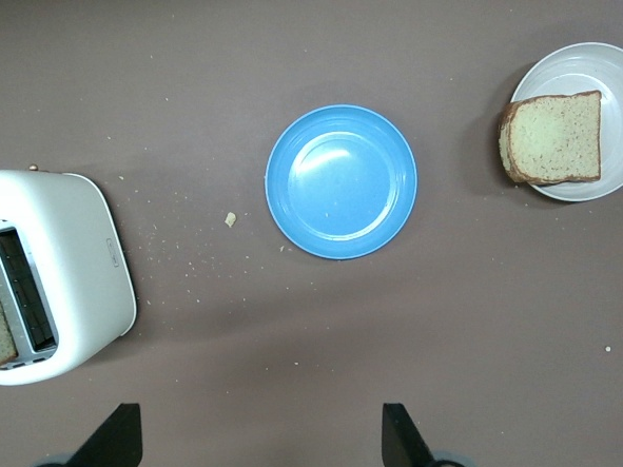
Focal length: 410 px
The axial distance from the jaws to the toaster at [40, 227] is 24.6 cm.
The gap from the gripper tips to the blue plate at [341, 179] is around 42.2 cm.
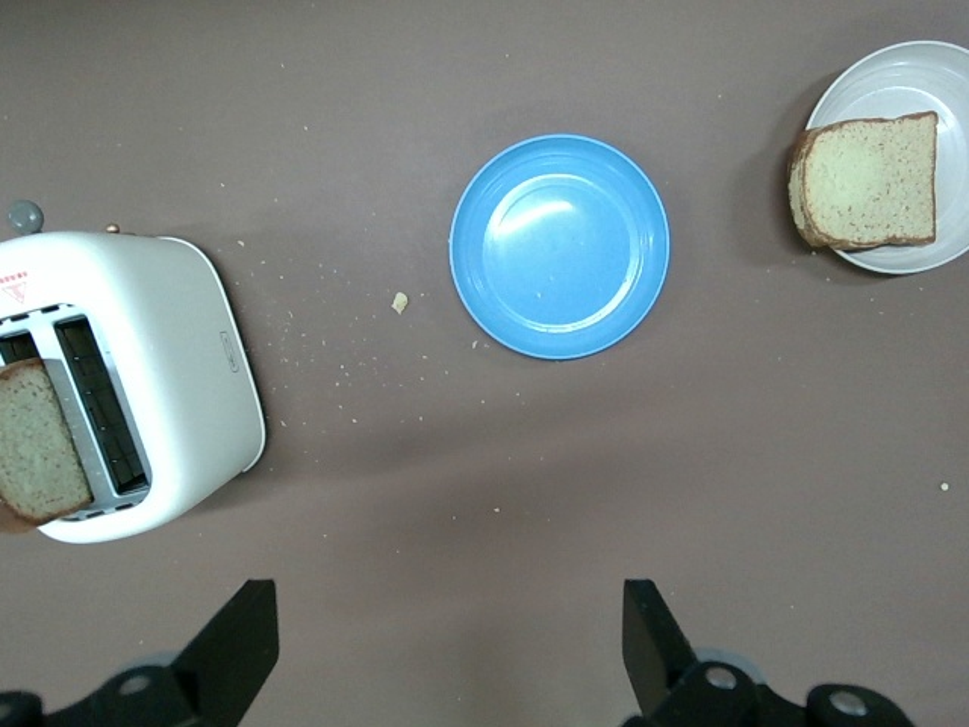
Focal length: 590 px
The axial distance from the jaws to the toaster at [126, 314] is 24.4 cm.
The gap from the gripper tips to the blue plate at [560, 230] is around 42.5 cm.
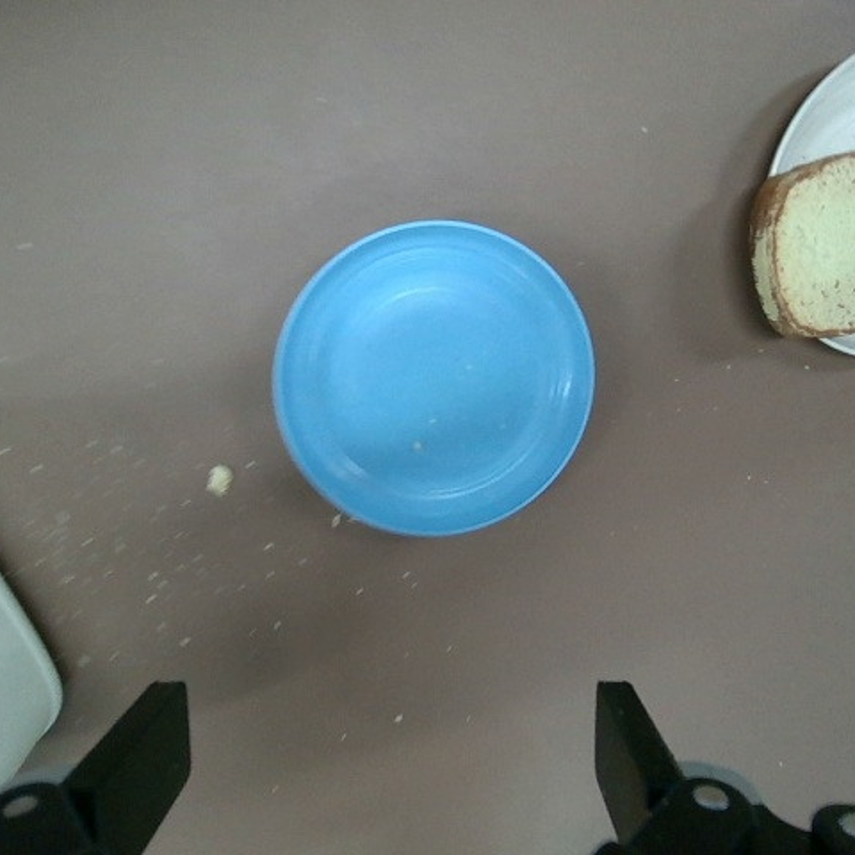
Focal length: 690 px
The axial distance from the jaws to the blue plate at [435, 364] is 28.3 cm.
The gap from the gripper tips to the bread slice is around 40.7 cm.
